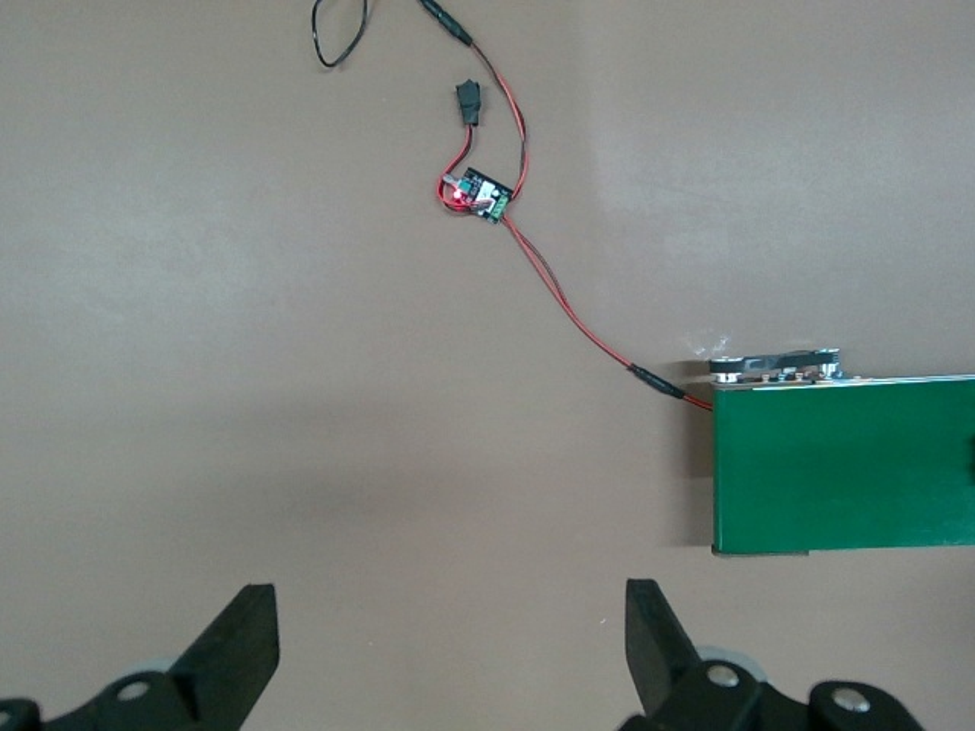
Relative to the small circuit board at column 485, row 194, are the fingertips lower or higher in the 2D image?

lower

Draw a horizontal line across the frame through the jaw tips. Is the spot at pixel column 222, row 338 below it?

no

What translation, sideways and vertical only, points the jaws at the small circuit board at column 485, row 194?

right 0.3 cm and up 19.4 cm

